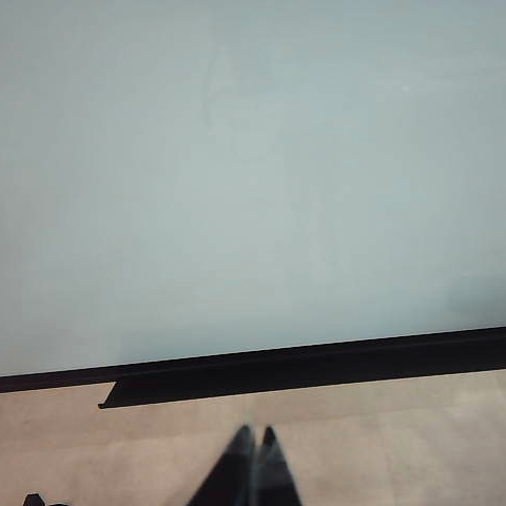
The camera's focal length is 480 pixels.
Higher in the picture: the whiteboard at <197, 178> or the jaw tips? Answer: the whiteboard at <197, 178>
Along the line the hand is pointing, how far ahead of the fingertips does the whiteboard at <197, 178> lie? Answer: 12.9 in
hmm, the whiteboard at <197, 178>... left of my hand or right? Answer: left
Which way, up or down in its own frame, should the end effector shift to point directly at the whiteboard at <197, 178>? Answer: down
